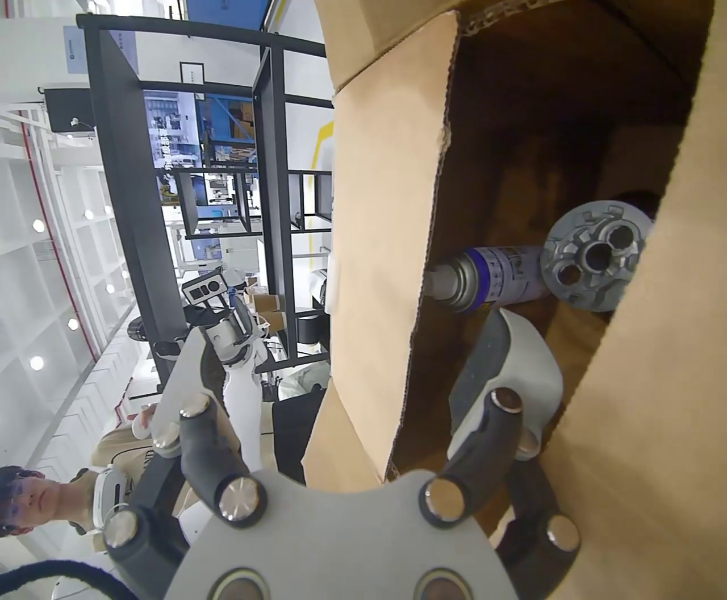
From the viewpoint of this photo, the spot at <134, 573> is 5.3 centimeters away.
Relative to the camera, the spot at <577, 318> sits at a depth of 19.6 centimeters.
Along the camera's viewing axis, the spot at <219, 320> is 43.6 centimeters out.
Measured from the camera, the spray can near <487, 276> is 16.2 centimeters away.
